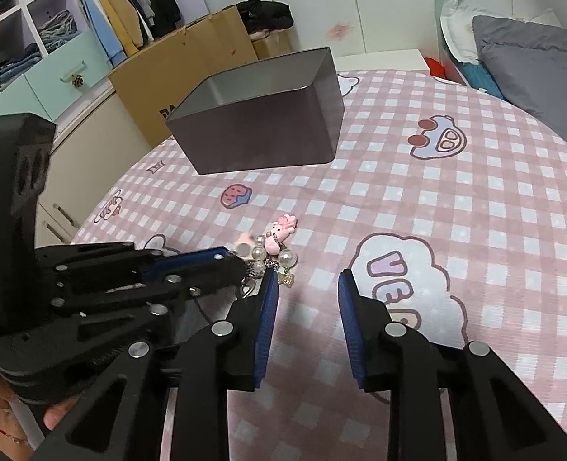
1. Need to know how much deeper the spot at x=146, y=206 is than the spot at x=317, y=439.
~7in.
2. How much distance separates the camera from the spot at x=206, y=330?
~3in.
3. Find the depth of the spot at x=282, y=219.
~7in.
